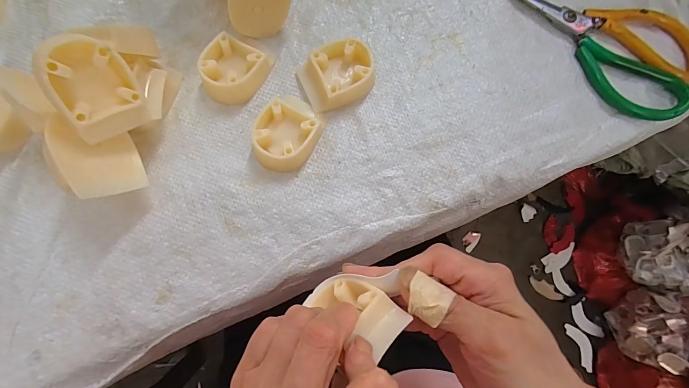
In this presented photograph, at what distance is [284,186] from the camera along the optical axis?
258 millimetres

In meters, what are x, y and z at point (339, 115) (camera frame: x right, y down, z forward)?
(-0.004, -0.068, 0.273)

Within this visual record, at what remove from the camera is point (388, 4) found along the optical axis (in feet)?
0.969

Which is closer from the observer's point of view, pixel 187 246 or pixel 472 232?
pixel 187 246

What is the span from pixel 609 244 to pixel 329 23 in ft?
3.321

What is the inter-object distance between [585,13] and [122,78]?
0.384m

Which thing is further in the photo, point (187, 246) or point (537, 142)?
point (537, 142)

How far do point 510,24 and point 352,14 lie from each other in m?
0.146

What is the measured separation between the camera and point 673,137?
27.26 inches

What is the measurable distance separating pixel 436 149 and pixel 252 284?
18.5cm

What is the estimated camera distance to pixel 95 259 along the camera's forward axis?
243 mm

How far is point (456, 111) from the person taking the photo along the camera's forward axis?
10.82 inches

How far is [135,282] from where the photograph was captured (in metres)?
0.241

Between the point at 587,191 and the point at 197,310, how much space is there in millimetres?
1124

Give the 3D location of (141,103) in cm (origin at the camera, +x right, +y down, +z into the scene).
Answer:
(-14.2, -6.3, 22.2)

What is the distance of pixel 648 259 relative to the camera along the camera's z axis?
0.781 meters

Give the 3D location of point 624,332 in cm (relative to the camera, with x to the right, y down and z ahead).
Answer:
(71.7, 35.5, 81.4)

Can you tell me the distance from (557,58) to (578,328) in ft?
3.151

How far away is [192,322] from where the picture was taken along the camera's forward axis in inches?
9.47

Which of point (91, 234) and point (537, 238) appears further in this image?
point (537, 238)

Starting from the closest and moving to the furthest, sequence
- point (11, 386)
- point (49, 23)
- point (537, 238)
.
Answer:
point (11, 386) < point (49, 23) < point (537, 238)

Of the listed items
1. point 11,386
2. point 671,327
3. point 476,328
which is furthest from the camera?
point 671,327

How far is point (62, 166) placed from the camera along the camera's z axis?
200 mm
